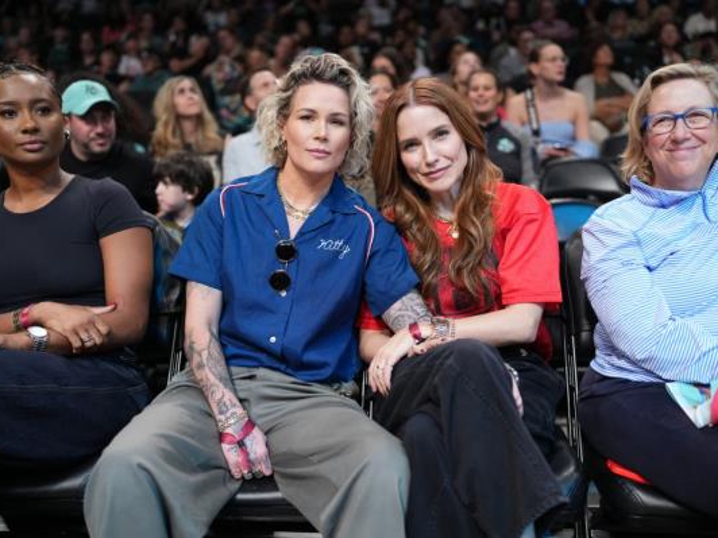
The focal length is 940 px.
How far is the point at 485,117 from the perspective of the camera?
561cm

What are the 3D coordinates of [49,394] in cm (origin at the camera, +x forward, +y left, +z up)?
(247, 81, -33)

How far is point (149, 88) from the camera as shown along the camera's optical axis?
30.4 ft

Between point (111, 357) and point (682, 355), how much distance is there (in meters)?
1.59

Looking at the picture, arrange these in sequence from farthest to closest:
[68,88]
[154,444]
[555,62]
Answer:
[555,62]
[68,88]
[154,444]

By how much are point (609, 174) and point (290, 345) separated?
92.1 inches

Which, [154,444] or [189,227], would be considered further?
[189,227]

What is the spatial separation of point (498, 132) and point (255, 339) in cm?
323

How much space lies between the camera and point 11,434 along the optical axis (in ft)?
7.86

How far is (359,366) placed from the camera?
8.98 ft

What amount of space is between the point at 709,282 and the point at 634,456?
0.56 meters

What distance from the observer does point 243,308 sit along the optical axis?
8.61ft

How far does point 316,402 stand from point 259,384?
172 mm

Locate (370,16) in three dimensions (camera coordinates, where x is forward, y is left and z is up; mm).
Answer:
(10835, -132, 2901)

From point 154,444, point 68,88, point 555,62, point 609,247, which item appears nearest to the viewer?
point 154,444

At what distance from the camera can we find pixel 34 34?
38.4 feet

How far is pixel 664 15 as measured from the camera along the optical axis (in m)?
9.65

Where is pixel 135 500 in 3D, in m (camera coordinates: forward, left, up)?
(2.16, 0.51, -0.53)

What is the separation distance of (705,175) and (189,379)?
1602 mm

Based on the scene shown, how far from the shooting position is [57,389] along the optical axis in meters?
2.49

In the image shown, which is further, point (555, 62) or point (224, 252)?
point (555, 62)

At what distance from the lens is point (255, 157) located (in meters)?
4.83

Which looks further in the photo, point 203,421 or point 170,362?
point 170,362
